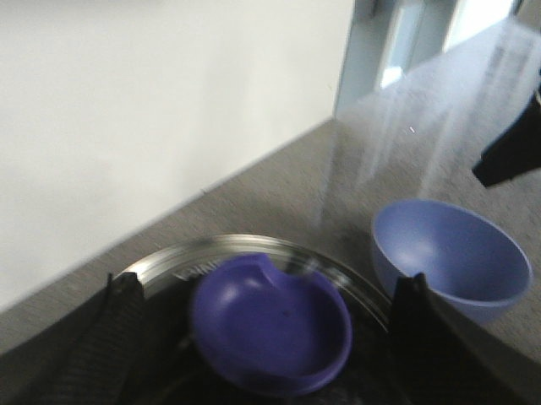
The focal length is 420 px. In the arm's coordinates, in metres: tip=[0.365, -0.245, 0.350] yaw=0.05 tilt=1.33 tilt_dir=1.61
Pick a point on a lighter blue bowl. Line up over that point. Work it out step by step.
Lighter blue bowl: pixel (472, 265)
Where the gripper would land: (259, 394)
Gap right in the image: about 0.232 m
Gap up in the image: about 0.244 m
Image right, in the arm's axes = (cos(yaw), sin(yaw)) = (cos(0.05), sin(0.05)) = (0.999, 0.050)
Image up, in the arm's axes = (-sin(yaw), cos(yaw)) = (-0.050, 0.999)
Move = gap right * image right + gap up * image up = 0.232 * (0.999, 0.050) + 0.244 * (-0.050, 0.999) = (0.220, 0.255) m
Goal = tip + move = (0.365, -0.245) + (0.220, 0.255) = (0.585, 0.010) m
Distance to move = sqrt(0.220^2 + 0.255^2) = 0.337 m
Lined up before the move (within 0.02 m)? 0.337 >= 0.02, so no
